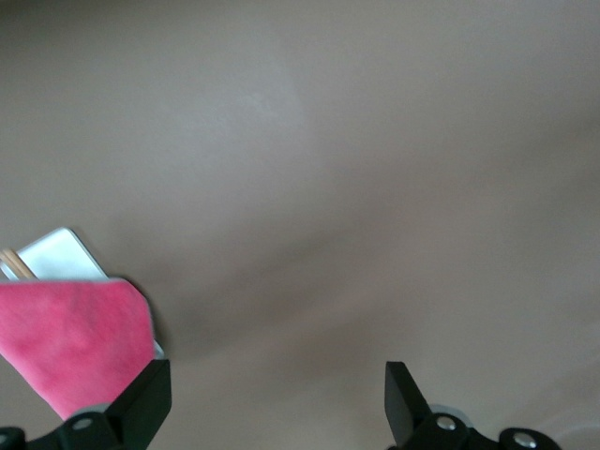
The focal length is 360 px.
Tell me how far into the scene point (x=510, y=238) sits, measured from the camera. I need it in centimetres. 62 cm or so.
Where in the image can you see the towel? (x=80, y=348)
Where along the depth axis is point (x=379, y=330), counting from the camera in centimetres? I'd say 62 cm.
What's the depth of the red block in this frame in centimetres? I'd need a view that shows the red block, and this one doesn't.
